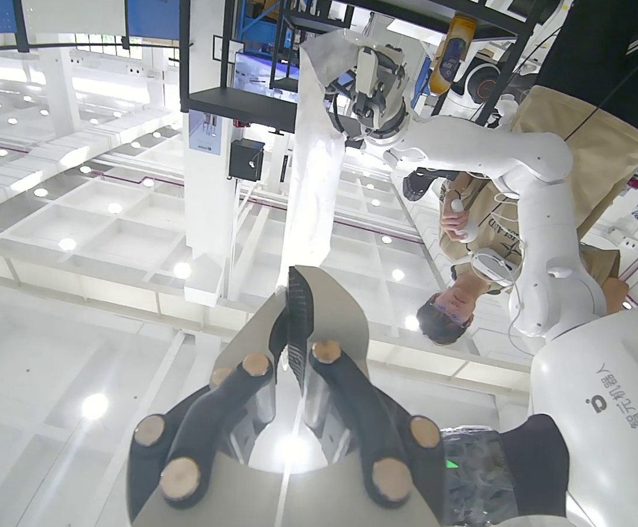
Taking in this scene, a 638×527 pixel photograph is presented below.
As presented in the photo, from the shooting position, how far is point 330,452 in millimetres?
78

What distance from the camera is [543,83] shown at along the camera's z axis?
2.295 feet

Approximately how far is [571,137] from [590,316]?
1.547 ft

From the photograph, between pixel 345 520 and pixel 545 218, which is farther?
pixel 545 218

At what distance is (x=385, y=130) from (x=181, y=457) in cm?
44.7

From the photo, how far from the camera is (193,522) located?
0.047m

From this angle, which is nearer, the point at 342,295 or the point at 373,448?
the point at 373,448

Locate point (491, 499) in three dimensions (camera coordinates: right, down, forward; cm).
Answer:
(24.1, 32.8, 37.2)

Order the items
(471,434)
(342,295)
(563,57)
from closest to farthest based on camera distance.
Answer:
(342,295) → (471,434) → (563,57)

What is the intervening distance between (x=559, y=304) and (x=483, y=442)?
240mm

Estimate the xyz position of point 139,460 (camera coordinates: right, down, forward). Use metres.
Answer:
(-0.040, 0.044, 0.058)

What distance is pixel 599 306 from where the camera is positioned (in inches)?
16.53

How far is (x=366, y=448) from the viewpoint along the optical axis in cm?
6.0

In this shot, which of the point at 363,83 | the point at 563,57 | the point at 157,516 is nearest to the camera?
the point at 157,516

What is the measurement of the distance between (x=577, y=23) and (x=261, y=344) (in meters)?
1.007

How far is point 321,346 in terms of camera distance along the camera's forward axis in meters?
0.084

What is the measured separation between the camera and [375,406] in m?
0.069

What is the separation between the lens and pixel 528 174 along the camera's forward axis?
0.468 meters

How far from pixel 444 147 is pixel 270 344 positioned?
1.566ft

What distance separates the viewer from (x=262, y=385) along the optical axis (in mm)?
75

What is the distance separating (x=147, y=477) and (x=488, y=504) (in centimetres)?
50.8

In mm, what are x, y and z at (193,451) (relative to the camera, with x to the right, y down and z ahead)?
(-27, 40, 56)

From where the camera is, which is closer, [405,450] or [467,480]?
[405,450]
